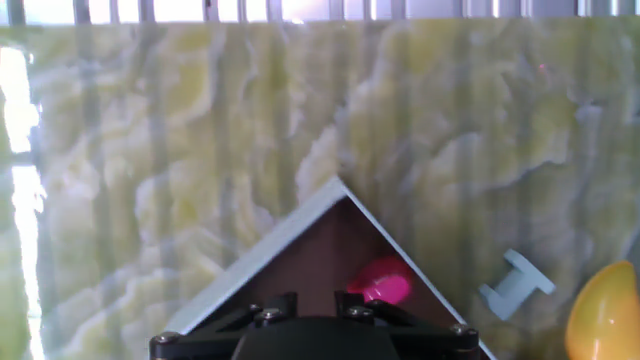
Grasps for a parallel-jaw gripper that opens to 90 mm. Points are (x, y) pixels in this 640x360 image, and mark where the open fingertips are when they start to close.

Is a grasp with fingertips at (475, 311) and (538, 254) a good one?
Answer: Yes

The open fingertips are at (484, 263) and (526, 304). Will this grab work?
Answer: Yes

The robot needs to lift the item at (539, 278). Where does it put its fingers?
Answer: [[480, 322], [538, 248]]

